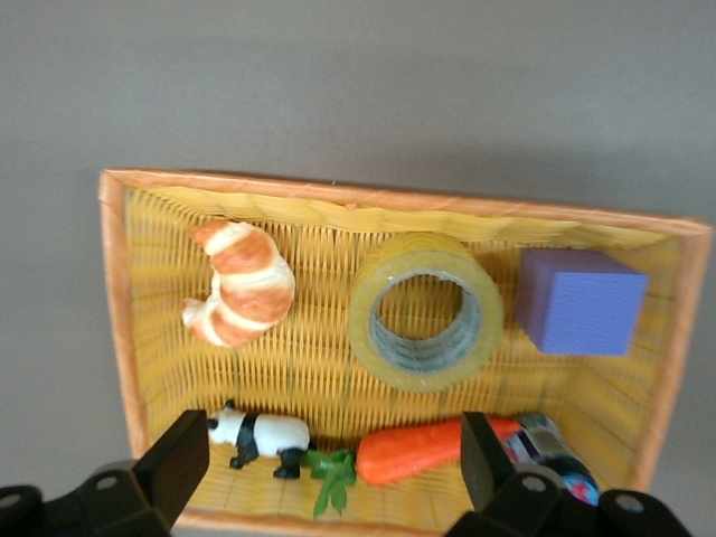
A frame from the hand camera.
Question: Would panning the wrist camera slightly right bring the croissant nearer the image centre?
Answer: No

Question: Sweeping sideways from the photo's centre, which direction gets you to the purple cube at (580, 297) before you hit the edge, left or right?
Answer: Right

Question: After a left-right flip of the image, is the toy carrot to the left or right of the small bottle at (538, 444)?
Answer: Right

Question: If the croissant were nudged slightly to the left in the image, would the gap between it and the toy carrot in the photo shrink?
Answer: No

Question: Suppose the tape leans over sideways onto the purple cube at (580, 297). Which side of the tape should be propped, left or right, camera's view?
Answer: Right

